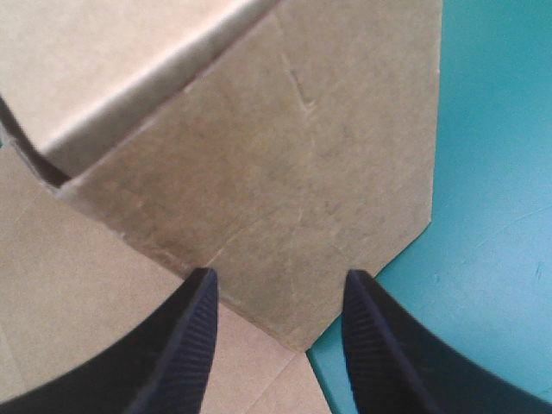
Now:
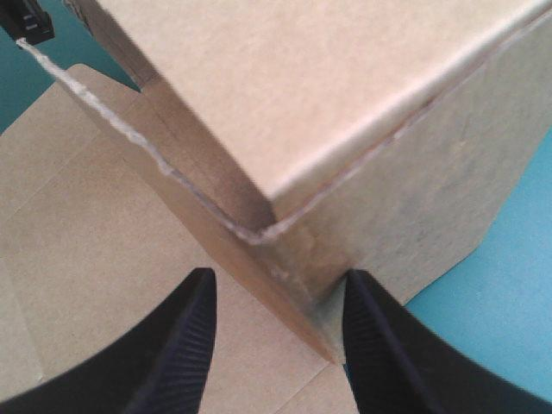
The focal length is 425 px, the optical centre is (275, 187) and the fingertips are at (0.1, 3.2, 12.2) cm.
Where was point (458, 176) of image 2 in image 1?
[333, 141]
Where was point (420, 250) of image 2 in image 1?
[341, 225]
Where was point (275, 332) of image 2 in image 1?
[241, 332]
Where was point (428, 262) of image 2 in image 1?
[364, 240]
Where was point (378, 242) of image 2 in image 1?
[258, 210]
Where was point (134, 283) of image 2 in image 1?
[107, 299]
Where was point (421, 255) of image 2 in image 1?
[347, 231]
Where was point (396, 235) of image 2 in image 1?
[284, 204]
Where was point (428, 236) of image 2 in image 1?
[341, 209]
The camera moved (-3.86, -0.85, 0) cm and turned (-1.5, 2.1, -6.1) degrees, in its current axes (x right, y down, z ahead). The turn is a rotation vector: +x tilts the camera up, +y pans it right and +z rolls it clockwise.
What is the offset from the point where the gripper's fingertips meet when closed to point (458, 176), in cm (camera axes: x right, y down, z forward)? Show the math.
In image 1: (333, 141)
Lens distortion: small
With the camera's turn undone = (333, 141) rotated by (1.5, -2.1, 6.1) degrees = (323, 136)
Disparity in x = 323 − 458 = -135 px
Pixels from centre = 323 − 275 = 48 px
Depth = (focal length × move right − pixels from centre × move ahead) / disparity = (425 × (-3.86) − 48 × 0) / (-135) = (-1640.5 − 0) / (-135) = -1640.5 / (-135) = 12.2 cm
Right of the camera = (x − centre x) × depth / focal length = (458 − 275) × 12.2 / 425 = 5.3 cm
Down from the camera = (y − centre y) × depth / focal length = (176 − 187) × 12.2 / 425 = -0.3 cm
From the fingertips = (right, down, depth) − fingertips = (5.3, -0.3, 12.2) − (0.1, 3.2, 12.2) = (5.2, -3.5, 0.0) cm
Between the fingers? no
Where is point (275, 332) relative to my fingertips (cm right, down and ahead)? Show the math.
In image 1: (241, 332)
Lens distortion: small
With the camera's turn undone = (241, 332) rotated by (1.5, -2.1, 6.1) degrees = (211, 315)
Disparity in x = 211 − 275 = -64 px
Pixels from centre = 211 − 275 = -64 px
Depth = (focal length × move right − pixels from centre × move ahead) / disparity = (425 × (-3.86) − (-64) × 0) / (-64) = (-1640.5 − 0) / (-64) = -1640.5 / (-64) = 25.6 cm
Right of the camera = (x − centre x) × depth / focal length = (275 − 275) × 25.6 / 425 = 0.0 cm
Down from the camera = (y − centre y) × depth / focal length = (332 − 187) × 25.6 / 425 = 8.7 cm
From the fingertips = (right, down, depth) − fingertips = (0.0, 8.7, 25.6) − (0.1, 3.2, 12.2) = (-0.1, 5.5, 13.4) cm
Between the fingers? no
